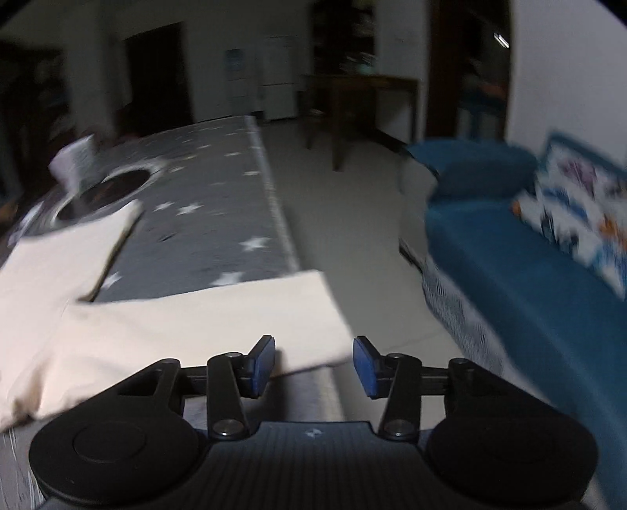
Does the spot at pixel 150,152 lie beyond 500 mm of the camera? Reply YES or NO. YES
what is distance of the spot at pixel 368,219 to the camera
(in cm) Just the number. 164.3
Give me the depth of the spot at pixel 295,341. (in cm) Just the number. 18.2
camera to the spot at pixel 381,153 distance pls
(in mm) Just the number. 2606
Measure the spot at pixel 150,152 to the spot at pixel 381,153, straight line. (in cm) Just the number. 235.5
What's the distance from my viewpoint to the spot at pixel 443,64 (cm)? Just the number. 168.3
